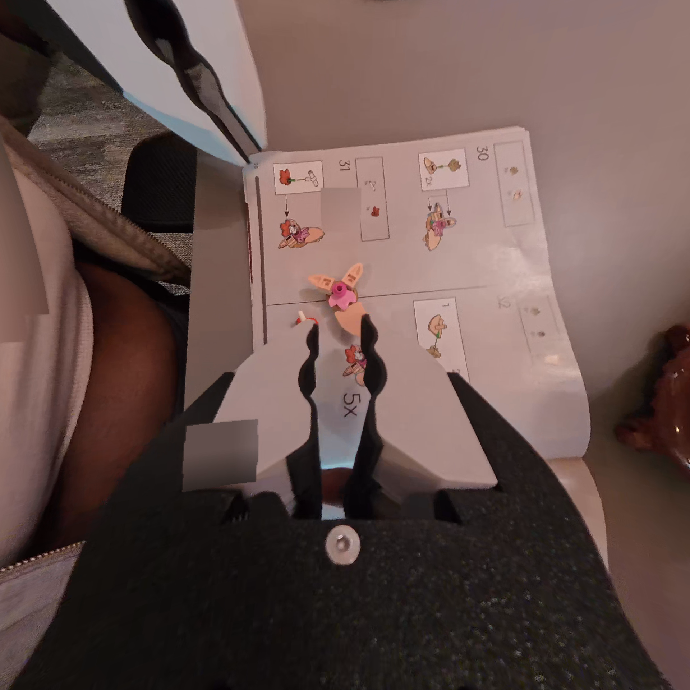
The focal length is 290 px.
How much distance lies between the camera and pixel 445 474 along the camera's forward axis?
64mm

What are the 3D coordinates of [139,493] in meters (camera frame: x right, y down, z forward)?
(-0.043, 0.031, 0.060)

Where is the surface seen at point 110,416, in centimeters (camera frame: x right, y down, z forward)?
(-14.2, 4.3, 17.6)

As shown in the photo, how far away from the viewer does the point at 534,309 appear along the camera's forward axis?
6.54 inches

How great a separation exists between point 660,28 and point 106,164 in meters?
1.499

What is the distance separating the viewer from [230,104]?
13.6cm

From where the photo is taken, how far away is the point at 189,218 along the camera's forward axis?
9.75 inches

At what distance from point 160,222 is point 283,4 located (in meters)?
0.186

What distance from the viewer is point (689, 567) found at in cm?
14.4

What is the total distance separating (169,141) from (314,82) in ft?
0.491

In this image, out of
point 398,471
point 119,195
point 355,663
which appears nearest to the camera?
point 355,663

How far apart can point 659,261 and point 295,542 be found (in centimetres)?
23.4

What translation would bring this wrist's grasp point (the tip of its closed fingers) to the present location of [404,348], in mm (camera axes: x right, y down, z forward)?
(24, 12, -38)

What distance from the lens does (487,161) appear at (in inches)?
7.09

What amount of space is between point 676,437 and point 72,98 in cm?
187.6

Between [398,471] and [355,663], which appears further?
[398,471]

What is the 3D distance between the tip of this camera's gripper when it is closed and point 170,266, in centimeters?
23.0

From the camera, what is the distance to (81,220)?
215 mm

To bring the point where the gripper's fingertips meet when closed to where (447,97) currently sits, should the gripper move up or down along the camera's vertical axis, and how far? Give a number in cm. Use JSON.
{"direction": "up", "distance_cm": 15.0}

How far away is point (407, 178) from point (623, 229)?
0.425 ft

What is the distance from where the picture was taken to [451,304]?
17.0 centimetres

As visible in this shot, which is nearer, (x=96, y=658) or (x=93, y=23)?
(x=96, y=658)

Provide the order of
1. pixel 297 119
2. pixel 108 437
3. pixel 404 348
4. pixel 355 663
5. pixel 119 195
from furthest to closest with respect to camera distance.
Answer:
pixel 119 195, pixel 297 119, pixel 108 437, pixel 404 348, pixel 355 663

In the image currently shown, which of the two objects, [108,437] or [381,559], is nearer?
[381,559]

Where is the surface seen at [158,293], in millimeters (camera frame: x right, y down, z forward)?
(-188, -52, 291)

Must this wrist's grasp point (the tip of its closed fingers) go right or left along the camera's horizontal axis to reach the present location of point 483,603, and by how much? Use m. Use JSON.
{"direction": "right", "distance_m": 0.022}

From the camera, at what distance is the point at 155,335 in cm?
21.0
